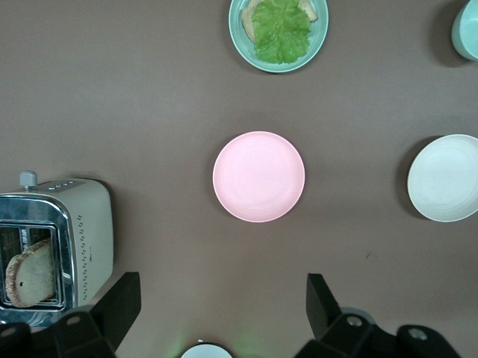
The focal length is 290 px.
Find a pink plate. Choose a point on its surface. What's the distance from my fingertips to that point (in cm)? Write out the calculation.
Where the fingertips would meet: pixel (223, 291), depth ~ 16.4 cm
Pink plate: pixel (259, 173), depth ~ 64.5 cm
Forward = object depth - fingertip depth = 64.5 - 16.4 = 48.1 cm
Right of the fingertips ~ 5.1 cm
Down from the fingertips ~ -8.2 cm
Straight-line distance = sqrt(forward**2 + right**2 + down**2) = sqrt(48.1**2 + 5.1**2 + (-8.2)**2) = 49.1 cm
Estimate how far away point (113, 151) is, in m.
0.636
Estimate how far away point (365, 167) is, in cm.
65.0
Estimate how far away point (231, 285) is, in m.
0.694
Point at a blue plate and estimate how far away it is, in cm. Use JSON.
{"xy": [243, 44], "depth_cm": 59.1}
